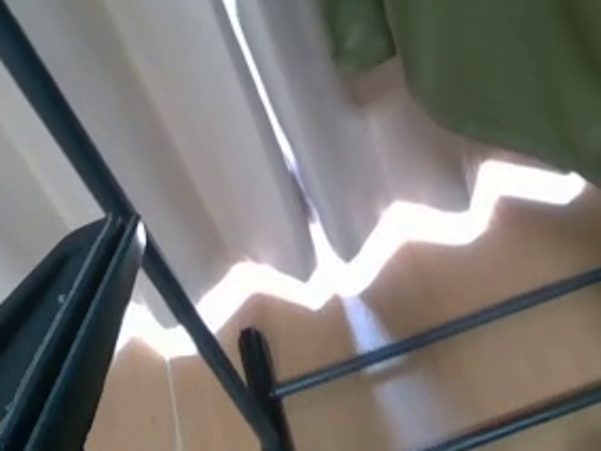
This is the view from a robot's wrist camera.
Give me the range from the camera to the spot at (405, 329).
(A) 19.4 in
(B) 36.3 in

(B)

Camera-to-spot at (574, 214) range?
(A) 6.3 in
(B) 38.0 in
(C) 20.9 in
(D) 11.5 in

(B)

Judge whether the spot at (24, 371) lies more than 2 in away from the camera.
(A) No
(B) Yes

(B)

